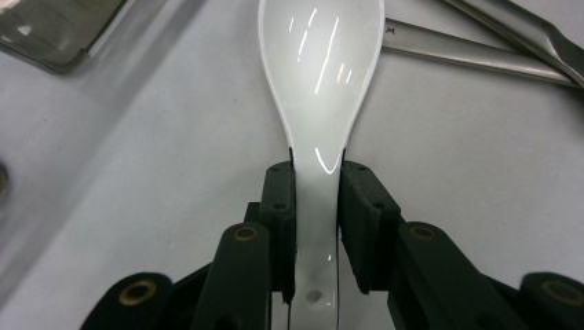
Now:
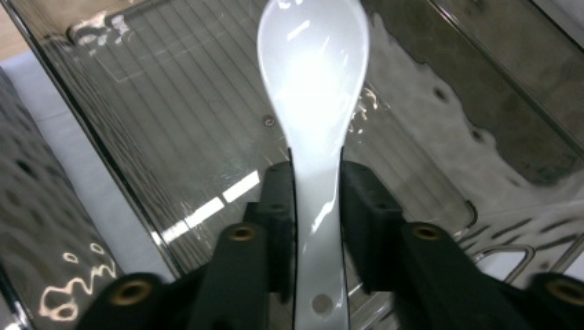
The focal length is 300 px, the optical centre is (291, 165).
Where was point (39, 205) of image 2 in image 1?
out of view
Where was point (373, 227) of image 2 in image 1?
on the gripper
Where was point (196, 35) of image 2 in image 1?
out of view
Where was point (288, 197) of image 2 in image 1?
on the gripper
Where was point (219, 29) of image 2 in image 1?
out of view
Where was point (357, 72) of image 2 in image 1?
moved
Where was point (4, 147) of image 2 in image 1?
out of view
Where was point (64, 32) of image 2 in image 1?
out of view
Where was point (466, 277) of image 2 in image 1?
on the gripper
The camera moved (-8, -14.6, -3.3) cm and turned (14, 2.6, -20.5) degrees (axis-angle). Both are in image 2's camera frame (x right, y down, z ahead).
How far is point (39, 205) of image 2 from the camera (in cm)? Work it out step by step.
Same point in image 1: out of view, so can't triangulate
Depth ≈ 15.9 cm
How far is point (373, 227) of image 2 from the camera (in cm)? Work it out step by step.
Same point in image 1: it moves with the camera, so can't triangulate
Depth ≈ 7.1 cm
